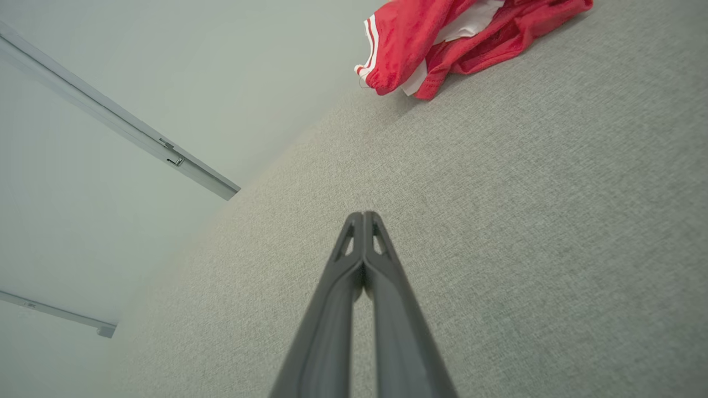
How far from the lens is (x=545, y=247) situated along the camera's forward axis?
5.68 inches

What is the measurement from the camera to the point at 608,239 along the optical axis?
0.131 m

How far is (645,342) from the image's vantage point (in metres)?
0.111

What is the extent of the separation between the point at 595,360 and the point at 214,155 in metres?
0.857

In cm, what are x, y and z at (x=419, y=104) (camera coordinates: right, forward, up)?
(6.3, 26.5, 9.1)

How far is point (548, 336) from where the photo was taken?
13.0 centimetres

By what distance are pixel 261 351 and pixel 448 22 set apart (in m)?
0.315

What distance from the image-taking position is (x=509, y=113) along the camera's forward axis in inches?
7.73

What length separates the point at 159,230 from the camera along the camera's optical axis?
0.894 meters

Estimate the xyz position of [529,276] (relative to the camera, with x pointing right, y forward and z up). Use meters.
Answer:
(0.092, 0.143, -0.041)

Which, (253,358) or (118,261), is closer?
(253,358)

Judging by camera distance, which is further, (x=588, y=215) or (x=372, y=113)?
(x=372, y=113)

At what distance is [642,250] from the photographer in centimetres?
12.2

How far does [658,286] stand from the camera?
0.115m

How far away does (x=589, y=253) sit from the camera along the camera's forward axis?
133 millimetres

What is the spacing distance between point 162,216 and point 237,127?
408mm

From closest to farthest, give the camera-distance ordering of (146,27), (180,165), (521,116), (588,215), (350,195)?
(588,215) → (521,116) → (350,195) → (146,27) → (180,165)

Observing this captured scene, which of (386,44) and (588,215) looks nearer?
(588,215)

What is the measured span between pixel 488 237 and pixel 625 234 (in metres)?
0.062

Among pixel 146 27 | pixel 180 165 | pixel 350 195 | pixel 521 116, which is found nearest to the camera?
pixel 521 116

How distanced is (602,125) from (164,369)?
1.463 ft

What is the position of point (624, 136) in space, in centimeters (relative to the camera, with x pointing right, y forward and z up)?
(14.8, 14.5, 3.5)

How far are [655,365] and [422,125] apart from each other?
0.669 ft
